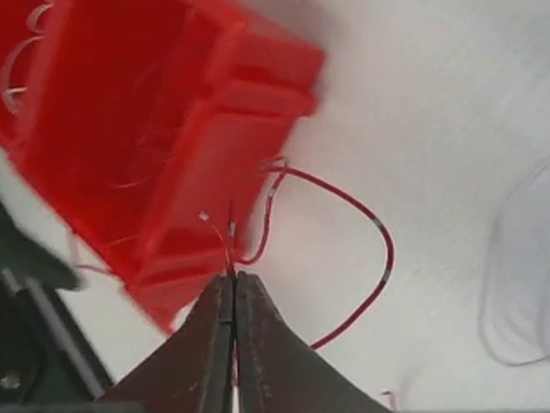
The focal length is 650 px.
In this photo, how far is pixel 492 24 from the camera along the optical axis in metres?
0.273

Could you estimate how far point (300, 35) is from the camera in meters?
0.333

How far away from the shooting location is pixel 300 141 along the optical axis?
335 millimetres

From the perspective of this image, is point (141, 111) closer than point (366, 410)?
No

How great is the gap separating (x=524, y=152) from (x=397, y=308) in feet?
0.292

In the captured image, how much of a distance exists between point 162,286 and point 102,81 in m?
0.127

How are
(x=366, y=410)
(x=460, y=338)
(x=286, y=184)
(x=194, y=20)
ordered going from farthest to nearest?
(x=194, y=20), (x=286, y=184), (x=460, y=338), (x=366, y=410)

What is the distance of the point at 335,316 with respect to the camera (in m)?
0.324

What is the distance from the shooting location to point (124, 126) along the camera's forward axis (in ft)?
1.270

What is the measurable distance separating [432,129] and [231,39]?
0.098 meters

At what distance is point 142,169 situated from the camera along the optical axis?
0.403 metres

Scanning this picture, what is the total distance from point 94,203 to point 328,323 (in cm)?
16.3

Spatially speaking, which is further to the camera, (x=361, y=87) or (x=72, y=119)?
(x=72, y=119)

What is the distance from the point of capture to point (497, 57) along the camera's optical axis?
0.893ft

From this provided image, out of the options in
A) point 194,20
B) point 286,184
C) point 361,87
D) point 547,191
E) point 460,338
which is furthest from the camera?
point 194,20

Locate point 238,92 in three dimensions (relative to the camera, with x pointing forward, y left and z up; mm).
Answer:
(275, 16, 48)

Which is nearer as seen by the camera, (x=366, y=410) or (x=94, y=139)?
(x=366, y=410)

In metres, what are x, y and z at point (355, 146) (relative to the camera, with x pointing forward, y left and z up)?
(0.314, -0.038, 0.029)

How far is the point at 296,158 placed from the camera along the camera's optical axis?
33.6 cm

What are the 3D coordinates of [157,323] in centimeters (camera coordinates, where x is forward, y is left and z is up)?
(33.7, 6.1, -6.1)

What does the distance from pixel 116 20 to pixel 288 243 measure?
150mm

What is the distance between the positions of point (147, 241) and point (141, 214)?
0.341ft

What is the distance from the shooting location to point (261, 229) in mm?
351
